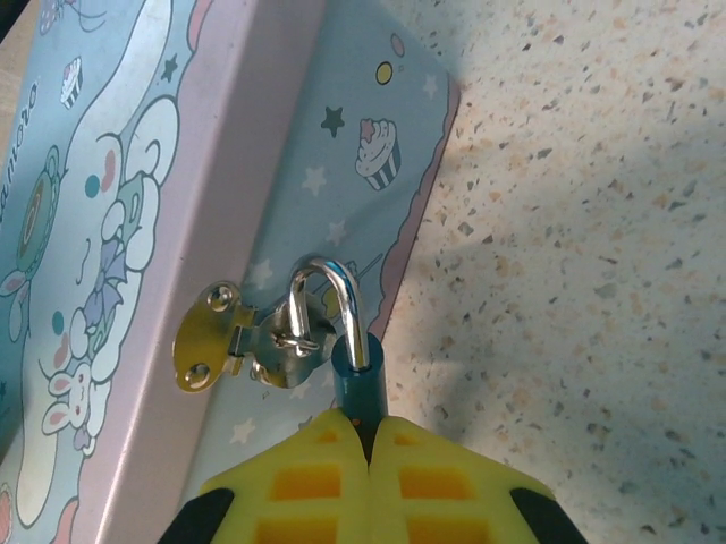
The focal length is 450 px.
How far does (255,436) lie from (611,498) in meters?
0.081

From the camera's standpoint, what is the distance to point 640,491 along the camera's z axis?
94 millimetres

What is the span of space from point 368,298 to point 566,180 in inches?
2.37

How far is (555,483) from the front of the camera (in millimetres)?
104

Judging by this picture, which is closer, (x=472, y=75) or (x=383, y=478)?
(x=383, y=478)

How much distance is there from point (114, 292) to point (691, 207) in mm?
123

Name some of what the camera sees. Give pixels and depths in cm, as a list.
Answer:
- tin [137,227]: 8.7 cm
- padlock [357,387]: 8.9 cm
- brassy hasp [217,341]: 8.7 cm

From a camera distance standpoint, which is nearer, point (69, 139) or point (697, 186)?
point (697, 186)

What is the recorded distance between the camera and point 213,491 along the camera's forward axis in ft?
0.210

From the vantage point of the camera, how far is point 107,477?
0.081 metres

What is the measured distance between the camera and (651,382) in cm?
9.5

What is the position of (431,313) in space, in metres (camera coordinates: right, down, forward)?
(0.020, 0.011, 0.130)

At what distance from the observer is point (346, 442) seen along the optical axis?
0.079 metres

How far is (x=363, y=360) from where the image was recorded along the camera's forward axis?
0.090 m

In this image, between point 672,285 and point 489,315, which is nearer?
point 672,285

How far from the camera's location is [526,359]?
0.112m

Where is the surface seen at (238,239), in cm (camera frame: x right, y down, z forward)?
(-2.4, -0.7, 8.6)

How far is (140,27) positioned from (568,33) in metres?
0.106
